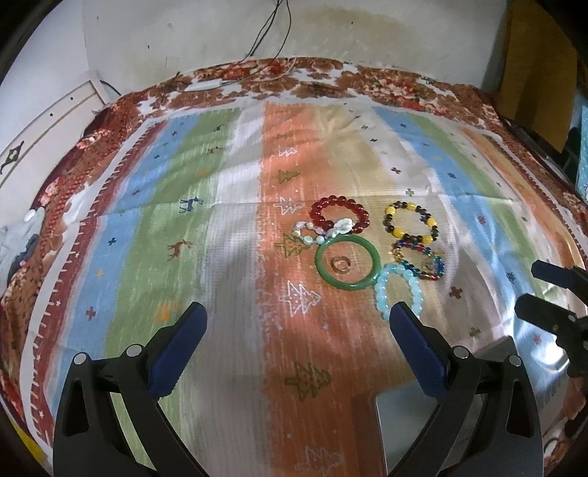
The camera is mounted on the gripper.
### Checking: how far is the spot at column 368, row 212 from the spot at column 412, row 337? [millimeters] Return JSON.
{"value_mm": 238}

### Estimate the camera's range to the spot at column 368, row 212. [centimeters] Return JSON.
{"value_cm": 29.9}

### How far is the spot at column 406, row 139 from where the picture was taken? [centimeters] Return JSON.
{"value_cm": 44.0}

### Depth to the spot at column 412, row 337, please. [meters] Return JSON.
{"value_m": 0.081}

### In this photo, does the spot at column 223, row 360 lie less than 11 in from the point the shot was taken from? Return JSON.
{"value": true}

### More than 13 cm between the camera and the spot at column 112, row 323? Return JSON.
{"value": true}

